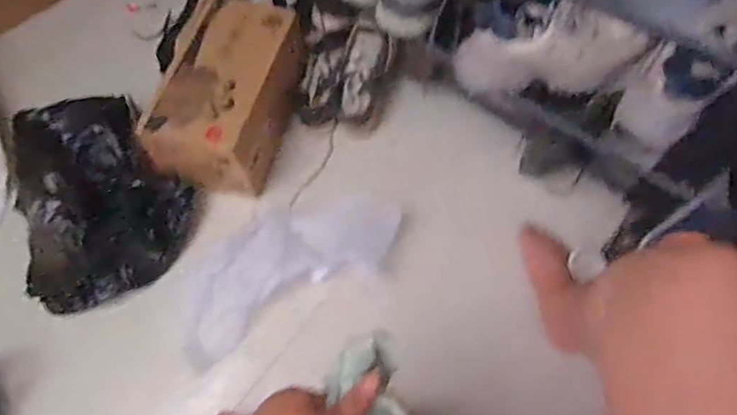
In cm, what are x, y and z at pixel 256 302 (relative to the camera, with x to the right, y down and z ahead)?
(-17.9, 15.3, 86.3)

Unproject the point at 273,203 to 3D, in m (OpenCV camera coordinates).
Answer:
(-0.169, -0.006, 0.953)

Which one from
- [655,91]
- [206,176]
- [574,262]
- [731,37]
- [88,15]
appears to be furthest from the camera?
[88,15]

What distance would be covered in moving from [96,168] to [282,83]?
0.341 metres

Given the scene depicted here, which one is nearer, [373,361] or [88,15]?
[373,361]

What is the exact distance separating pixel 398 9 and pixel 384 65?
0.707 ft

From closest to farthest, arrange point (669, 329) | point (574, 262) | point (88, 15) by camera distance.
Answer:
point (669, 329), point (574, 262), point (88, 15)

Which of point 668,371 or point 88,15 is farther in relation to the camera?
point 88,15

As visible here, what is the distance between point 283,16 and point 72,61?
0.466 m

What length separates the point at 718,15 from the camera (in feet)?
1.874

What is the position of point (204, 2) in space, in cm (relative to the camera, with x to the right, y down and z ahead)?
(-30.9, -38.8, 102.2)

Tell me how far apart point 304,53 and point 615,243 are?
64.6 centimetres

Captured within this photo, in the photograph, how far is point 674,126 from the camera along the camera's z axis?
641mm

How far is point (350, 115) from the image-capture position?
3.294ft

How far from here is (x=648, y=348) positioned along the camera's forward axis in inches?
28.05

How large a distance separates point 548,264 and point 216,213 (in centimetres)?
57.1

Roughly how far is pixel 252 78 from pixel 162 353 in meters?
0.509

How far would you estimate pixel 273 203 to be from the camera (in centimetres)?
95.3

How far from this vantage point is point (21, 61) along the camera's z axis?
1044mm

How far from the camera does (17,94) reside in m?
1.034

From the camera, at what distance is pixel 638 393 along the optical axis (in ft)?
2.317

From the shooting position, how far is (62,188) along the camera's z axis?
0.862 metres

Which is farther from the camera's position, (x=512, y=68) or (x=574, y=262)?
(x=574, y=262)
